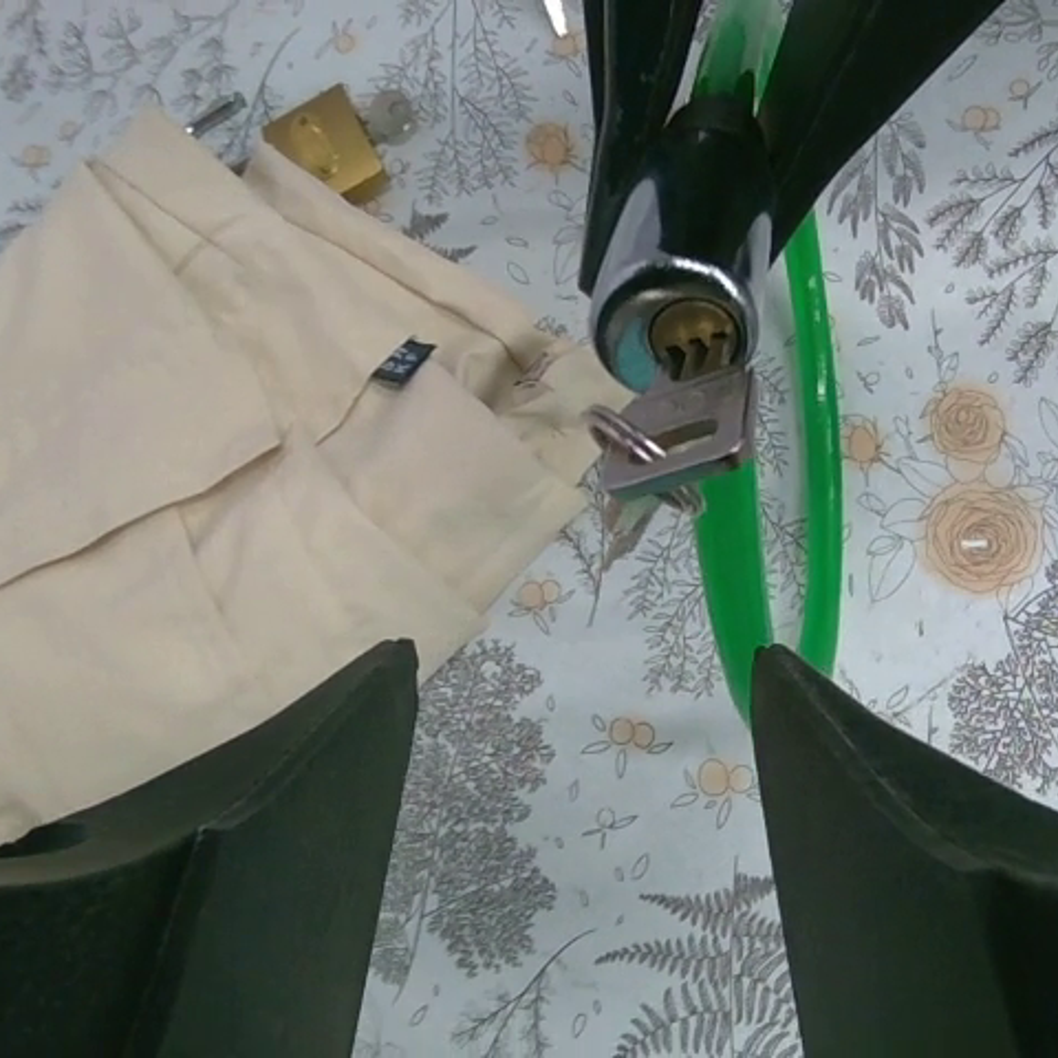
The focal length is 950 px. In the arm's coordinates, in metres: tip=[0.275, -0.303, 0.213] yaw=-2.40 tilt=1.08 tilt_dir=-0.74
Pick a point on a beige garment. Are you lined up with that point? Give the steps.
Beige garment: at (115, 508)
Where the gripper would land if lowered straight down: (676, 703)
Error right in the picture ~ -0.181 m
Error up in the picture ~ 0.061 m
Picture right, in the arm's axes = (cos(yaw), sin(yaw)) = (cos(-2.40), sin(-2.40)) = (-0.737, -0.675)
Picture up, in the arm's axes = (-sin(yaw), cos(yaw)) = (0.675, -0.737)
Move = error right * picture right + error up * picture up = -0.181 * (-0.737, -0.675) + 0.061 * (0.675, -0.737) = (0.175, 0.077) m
Target = tip + move = (0.275, -0.303) + (0.175, 0.077) = (0.450, -0.226) m
Length of the move = sqrt(0.175**2 + 0.077**2) = 0.191 m
Lined up (within 0.02 m)? 0.191 >= 0.02, so no
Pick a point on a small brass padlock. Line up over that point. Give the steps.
Small brass padlock: at (316, 133)
Where the gripper would land if lowered straight down: (676, 703)
Error right in the picture ~ -0.141 m
Error up in the picture ~ 0.227 m
Picture right, in the arm's axes = (cos(yaw), sin(yaw)) = (cos(-2.40), sin(-2.40)) = (-0.737, -0.675)
Picture up, in the arm's axes = (-sin(yaw), cos(yaw)) = (0.675, -0.737)
Move = error right * picture right + error up * picture up = -0.141 * (-0.737, -0.675) + 0.227 * (0.675, -0.737) = (0.257, -0.072) m
Target = tip + move = (0.275, -0.303) + (0.257, -0.072) = (0.532, -0.375) m
Length of the move = sqrt(0.257**2 + (-0.072)**2) = 0.267 m
Lined up before moving (within 0.02 m)? 0.267 >= 0.02, so no
